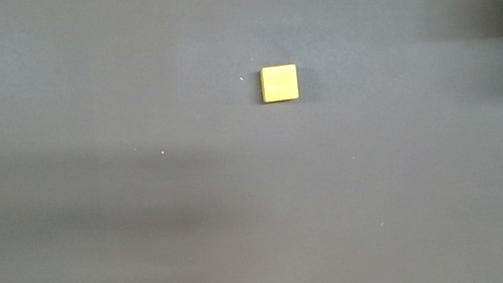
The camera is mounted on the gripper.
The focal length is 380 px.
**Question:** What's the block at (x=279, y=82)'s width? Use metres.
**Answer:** 0.054

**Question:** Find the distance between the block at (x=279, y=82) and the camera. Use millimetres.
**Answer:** 550

